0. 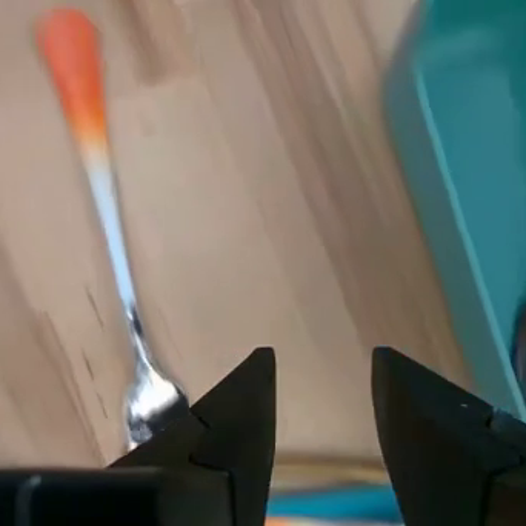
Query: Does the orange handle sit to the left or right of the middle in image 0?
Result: left
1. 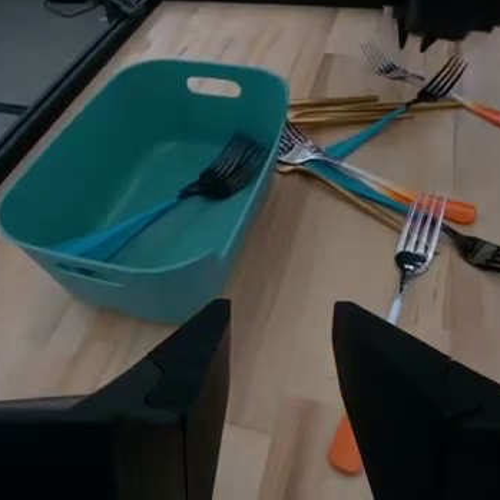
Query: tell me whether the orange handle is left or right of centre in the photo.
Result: right
